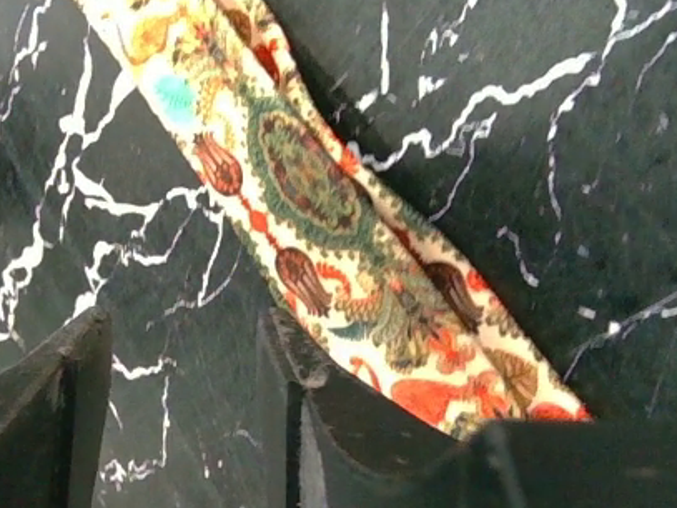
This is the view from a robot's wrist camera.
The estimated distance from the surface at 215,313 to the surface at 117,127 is 3 in.
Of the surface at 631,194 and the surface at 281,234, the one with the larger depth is the surface at 281,234.
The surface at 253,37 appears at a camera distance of 7 in.
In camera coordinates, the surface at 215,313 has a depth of 8 in.
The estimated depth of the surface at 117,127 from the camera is 9 in.
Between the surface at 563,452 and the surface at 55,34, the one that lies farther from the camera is the surface at 55,34.
